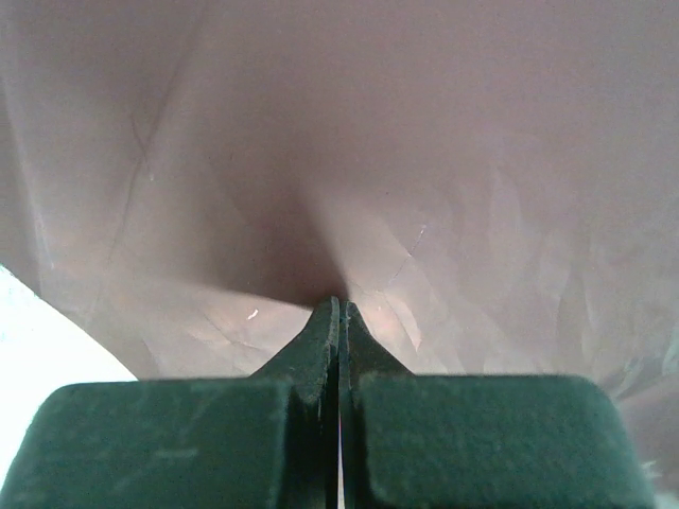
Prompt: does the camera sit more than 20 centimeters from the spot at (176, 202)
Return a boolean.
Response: false

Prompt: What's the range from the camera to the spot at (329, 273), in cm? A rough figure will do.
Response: ~14 centimeters

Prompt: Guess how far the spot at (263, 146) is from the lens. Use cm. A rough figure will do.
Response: ~12 centimeters

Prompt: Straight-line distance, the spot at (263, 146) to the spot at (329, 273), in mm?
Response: ~49 millimeters

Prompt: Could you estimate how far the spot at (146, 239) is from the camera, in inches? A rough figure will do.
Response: ~5 inches

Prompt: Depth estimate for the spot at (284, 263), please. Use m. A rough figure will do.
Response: ~0.14 meters

